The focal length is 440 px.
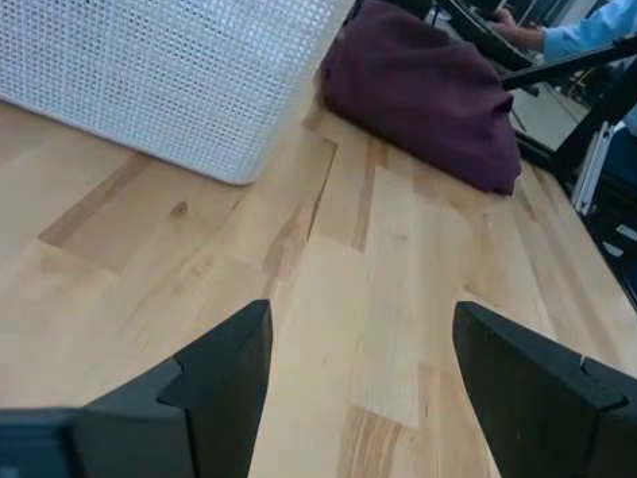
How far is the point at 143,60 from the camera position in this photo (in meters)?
0.234

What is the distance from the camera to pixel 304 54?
0.230 metres

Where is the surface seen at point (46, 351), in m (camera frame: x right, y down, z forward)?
(-0.102, 0.042, 0.164)

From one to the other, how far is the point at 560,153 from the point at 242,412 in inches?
30.96

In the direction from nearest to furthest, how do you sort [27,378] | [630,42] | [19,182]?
[27,378] < [19,182] < [630,42]

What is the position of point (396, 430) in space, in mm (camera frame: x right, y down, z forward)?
(36, 88, 200)

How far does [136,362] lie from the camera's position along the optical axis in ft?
0.579

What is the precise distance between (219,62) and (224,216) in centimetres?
8.3

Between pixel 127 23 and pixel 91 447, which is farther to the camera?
pixel 127 23

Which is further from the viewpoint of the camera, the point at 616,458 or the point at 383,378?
the point at 383,378

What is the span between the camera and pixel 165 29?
22.4 centimetres

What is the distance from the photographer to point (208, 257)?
227 mm

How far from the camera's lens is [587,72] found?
2.234ft

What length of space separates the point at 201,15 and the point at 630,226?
864 mm

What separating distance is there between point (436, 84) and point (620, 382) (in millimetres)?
468

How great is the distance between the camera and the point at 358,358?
0.722 ft

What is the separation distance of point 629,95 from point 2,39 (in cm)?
77.3

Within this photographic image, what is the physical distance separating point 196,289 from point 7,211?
9.2cm

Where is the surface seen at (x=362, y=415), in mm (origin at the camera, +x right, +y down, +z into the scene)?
(20, 81, 199)

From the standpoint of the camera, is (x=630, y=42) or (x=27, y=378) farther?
(x=630, y=42)

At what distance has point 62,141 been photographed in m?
0.248

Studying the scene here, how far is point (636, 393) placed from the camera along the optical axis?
0.061 m

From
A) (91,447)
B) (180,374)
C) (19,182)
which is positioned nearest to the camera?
(91,447)
